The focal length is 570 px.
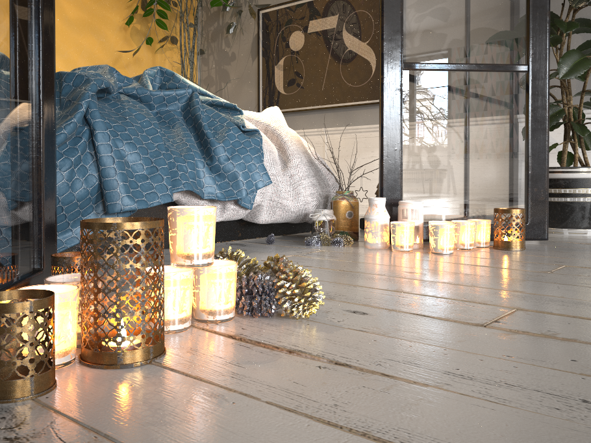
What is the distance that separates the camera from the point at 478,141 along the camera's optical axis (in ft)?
7.00

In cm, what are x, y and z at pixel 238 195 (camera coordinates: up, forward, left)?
(9, 199, 20)

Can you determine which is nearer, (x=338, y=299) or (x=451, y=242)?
(x=338, y=299)

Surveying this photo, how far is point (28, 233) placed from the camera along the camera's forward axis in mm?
1016

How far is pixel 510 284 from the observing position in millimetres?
1329

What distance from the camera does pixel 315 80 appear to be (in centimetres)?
399

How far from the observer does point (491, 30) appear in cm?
210

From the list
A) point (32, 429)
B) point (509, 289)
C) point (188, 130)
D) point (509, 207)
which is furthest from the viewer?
point (509, 207)

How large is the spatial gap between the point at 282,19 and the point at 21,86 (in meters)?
3.44

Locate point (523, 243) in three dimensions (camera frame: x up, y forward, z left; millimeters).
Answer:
(-76, 1961, -779)

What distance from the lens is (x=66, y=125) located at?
1.53 m

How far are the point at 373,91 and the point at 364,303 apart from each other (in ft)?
9.10

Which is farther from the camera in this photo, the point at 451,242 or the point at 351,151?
the point at 351,151

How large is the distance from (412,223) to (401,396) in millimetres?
1288

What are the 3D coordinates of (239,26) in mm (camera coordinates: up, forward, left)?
(1537, 4469, 439)

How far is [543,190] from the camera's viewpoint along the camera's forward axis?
7.06 feet

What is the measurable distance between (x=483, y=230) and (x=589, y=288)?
0.73m

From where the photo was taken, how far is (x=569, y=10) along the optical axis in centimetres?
248

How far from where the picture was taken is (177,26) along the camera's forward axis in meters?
4.60

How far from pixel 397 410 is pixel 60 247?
1.26m

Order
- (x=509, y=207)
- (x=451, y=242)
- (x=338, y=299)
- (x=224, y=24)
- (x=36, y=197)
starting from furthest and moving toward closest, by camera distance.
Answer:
(x=224, y=24) → (x=509, y=207) → (x=451, y=242) → (x=338, y=299) → (x=36, y=197)

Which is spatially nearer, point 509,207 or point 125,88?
point 125,88

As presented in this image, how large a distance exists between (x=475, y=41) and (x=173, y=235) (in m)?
1.61
